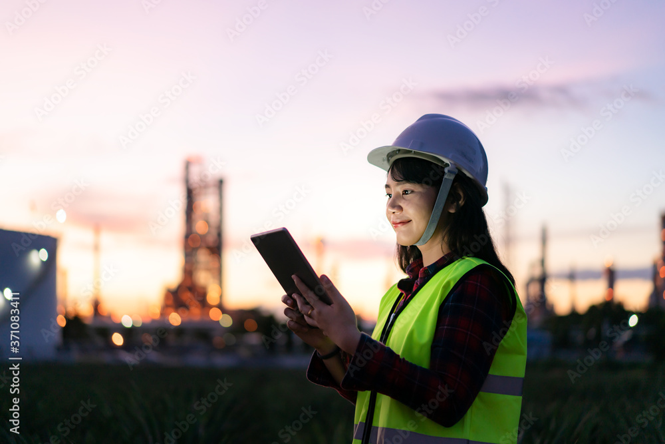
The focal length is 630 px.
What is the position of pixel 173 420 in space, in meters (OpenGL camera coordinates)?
(-1.11, -1.39, -4.41)

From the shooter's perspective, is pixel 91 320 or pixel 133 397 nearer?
pixel 133 397

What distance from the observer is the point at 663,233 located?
6431 centimetres

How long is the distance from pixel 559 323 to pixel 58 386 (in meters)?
29.5

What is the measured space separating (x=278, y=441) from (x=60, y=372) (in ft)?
24.2

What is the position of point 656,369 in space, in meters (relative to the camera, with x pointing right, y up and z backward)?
(5.91, -2.69, -11.45)

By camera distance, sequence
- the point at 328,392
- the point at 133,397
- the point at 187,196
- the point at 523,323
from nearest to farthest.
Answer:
the point at 523,323 → the point at 133,397 → the point at 328,392 → the point at 187,196

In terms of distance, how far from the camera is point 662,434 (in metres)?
3.61

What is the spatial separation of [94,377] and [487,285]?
33.3 ft

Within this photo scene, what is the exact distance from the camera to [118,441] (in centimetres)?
431

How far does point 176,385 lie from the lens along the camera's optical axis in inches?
297

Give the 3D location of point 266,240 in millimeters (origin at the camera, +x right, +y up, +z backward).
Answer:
(-202, -57, -1940)

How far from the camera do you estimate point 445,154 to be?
2.05 m

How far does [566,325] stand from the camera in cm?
3212

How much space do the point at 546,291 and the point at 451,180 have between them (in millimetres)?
62139

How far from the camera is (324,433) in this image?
543 cm

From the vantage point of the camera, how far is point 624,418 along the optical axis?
14.5ft

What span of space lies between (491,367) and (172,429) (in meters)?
3.02

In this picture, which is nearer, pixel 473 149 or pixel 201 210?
pixel 473 149

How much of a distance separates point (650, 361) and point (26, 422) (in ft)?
47.9

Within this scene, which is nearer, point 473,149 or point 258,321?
point 473,149

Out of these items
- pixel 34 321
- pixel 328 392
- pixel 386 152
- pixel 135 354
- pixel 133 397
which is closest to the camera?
pixel 386 152

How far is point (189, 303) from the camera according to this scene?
66.4m
